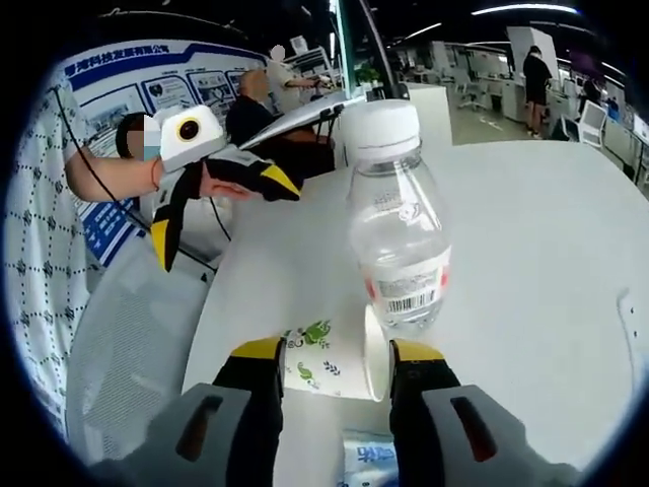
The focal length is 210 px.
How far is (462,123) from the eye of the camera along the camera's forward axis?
2.476m

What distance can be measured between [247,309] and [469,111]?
4.648 meters

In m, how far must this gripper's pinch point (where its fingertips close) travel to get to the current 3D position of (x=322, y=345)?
0.021

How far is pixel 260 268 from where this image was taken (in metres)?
0.301

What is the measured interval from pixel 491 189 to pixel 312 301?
315 mm

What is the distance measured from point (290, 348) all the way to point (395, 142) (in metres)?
0.141

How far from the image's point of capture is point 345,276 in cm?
24.4

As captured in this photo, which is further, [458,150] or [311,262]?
[458,150]

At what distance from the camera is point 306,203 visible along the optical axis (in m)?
0.388

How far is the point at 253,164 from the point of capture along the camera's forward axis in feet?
0.648

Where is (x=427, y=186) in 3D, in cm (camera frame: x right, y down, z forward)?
(4.0, -2.6, 8.3)

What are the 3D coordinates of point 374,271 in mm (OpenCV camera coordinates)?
(20, 12, 105)

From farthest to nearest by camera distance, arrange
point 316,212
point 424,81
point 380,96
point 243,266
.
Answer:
point 424,81
point 380,96
point 316,212
point 243,266

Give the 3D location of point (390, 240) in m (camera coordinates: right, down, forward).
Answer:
(0.025, -0.003, 0.092)

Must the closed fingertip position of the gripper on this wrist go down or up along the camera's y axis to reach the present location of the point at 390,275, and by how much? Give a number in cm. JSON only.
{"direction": "up", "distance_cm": 4.1}

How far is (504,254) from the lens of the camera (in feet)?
0.616

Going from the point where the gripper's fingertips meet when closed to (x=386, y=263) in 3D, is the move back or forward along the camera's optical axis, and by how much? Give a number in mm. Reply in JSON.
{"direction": "back", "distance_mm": 30}

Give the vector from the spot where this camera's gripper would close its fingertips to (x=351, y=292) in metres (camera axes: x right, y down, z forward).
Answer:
(0.006, -0.006, 0.097)

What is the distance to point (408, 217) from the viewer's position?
0.086 meters

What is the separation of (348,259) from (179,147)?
0.784ft

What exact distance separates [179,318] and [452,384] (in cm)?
38.5

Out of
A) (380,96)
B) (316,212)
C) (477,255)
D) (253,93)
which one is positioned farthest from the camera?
(253,93)

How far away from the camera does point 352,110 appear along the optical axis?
0.232 ft

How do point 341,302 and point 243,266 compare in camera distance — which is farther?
point 243,266

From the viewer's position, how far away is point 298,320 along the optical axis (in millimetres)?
220

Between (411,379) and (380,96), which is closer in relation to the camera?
(411,379)

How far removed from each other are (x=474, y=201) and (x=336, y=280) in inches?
8.93
